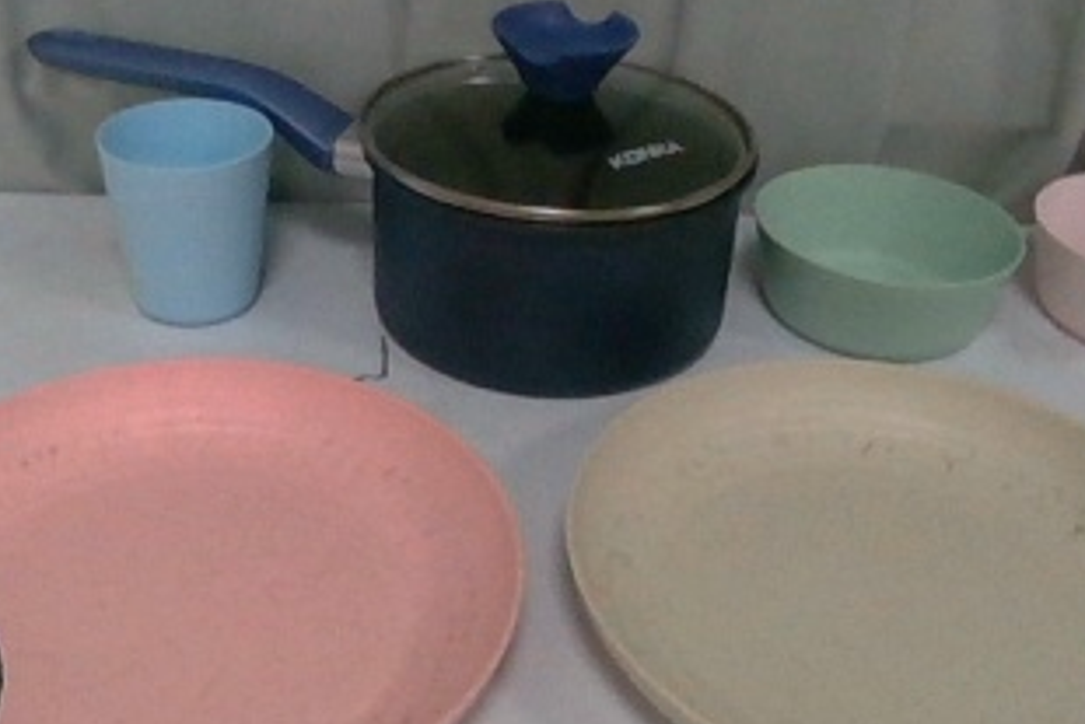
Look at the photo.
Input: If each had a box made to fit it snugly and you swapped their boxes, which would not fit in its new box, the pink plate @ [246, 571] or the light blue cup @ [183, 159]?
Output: The pink plate
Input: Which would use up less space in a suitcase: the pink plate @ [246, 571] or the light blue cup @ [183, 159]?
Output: The light blue cup
